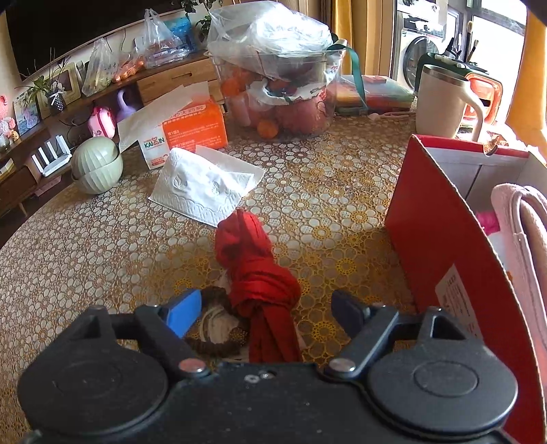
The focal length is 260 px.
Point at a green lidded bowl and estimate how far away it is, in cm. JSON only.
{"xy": [97, 164], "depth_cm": 28.8}
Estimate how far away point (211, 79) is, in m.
1.221
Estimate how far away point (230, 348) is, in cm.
17.9
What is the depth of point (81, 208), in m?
0.317
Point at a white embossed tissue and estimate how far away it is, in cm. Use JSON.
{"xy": [205, 188], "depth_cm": 29.1}
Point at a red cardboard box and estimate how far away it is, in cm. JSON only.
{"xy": [434, 246], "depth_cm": 15.0}
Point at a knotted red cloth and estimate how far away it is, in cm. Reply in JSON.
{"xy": [250, 260], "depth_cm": 17.9}
